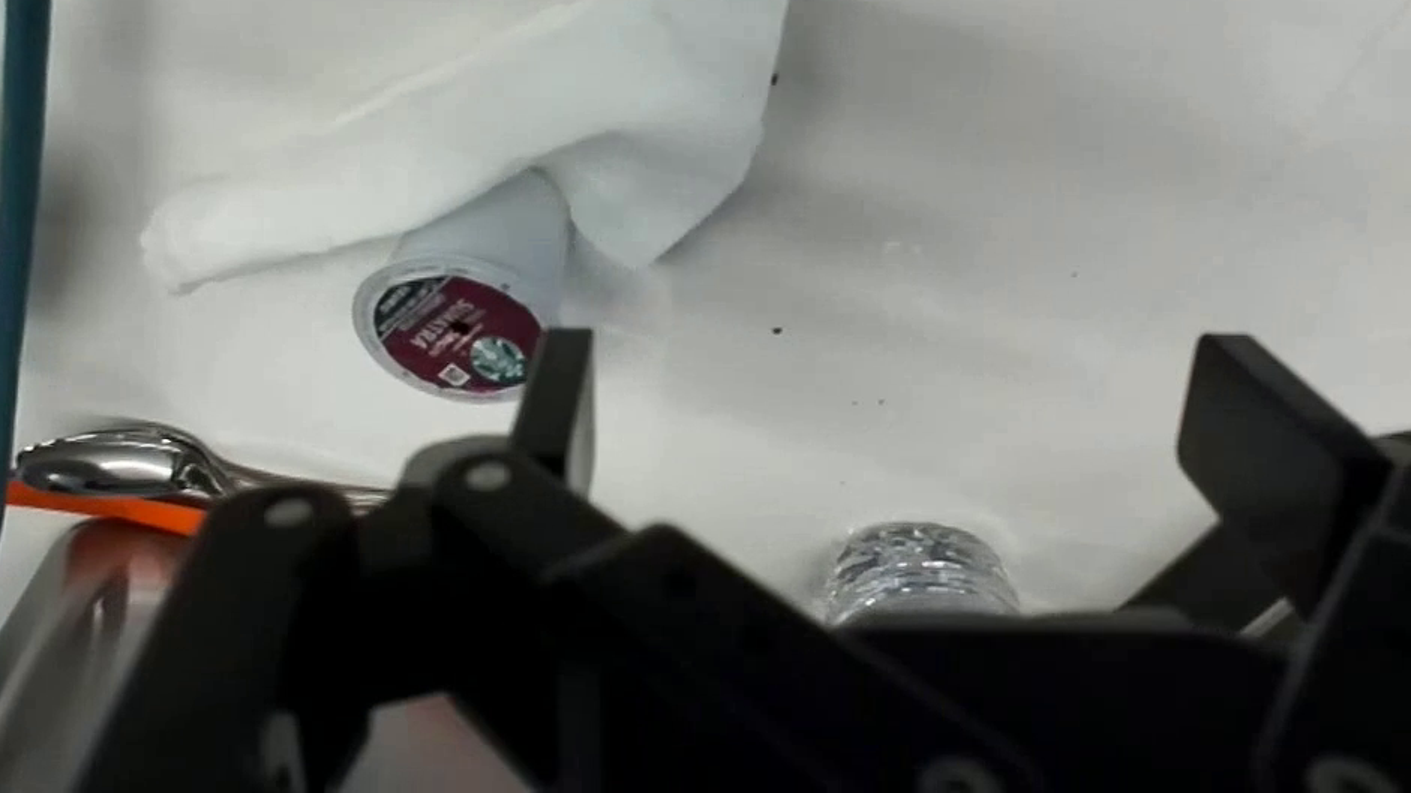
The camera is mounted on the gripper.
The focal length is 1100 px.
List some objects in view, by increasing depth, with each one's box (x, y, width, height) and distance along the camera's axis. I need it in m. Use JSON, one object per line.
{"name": "silver metal spoon", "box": [15, 421, 375, 90], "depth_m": 0.354}
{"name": "clear plastic bottle", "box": [823, 522, 197, 105], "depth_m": 0.355}
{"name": "orange plastic object", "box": [6, 480, 199, 57], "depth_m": 0.378}

